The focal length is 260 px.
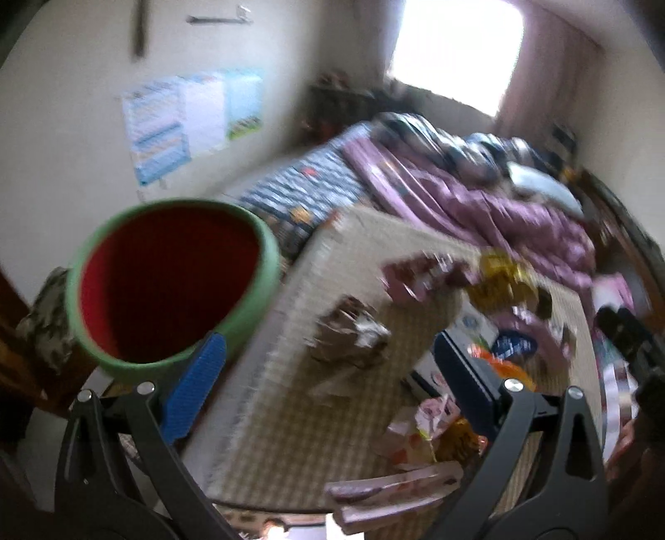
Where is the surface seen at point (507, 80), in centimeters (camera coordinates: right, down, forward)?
(178.1, -182.2, 161.7)

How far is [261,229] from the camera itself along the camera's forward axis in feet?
0.84

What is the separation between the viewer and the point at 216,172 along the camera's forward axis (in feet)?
5.56

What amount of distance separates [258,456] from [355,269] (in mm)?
236

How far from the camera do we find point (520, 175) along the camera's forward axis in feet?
3.80

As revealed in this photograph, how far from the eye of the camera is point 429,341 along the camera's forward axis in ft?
0.83

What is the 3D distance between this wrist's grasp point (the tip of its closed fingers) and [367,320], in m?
0.10

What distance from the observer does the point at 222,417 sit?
0.568 ft

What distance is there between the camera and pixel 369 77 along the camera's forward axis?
2215mm

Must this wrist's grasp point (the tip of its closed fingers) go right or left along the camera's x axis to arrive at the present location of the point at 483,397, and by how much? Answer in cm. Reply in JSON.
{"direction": "right", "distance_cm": 4.8}

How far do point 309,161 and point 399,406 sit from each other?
4.107 feet

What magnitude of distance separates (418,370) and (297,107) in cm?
268.6

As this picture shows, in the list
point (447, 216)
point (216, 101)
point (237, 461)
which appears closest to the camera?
point (237, 461)

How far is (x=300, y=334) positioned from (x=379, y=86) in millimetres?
2813

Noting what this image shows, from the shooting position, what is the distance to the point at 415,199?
1.06 metres

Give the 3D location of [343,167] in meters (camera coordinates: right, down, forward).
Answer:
(0.063, -0.488, 1.274)

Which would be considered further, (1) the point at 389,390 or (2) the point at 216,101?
(2) the point at 216,101

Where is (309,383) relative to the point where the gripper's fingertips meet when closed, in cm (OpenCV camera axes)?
(-1.9, 7.4, 7.9)

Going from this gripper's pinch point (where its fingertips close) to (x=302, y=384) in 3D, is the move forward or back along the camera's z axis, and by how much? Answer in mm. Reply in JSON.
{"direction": "forward", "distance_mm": 77}

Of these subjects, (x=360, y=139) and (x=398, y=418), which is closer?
(x=398, y=418)

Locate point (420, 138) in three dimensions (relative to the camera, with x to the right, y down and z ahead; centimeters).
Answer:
(55.2, -75.2, 138.6)

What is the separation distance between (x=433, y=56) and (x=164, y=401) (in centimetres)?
303.0

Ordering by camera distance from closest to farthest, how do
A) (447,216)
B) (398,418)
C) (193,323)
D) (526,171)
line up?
(398,418), (193,323), (447,216), (526,171)

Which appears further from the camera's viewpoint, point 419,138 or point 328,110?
point 328,110

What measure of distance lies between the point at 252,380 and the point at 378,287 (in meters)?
0.18

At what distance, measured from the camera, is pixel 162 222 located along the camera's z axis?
0.929ft

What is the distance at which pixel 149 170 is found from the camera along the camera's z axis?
114.0 cm
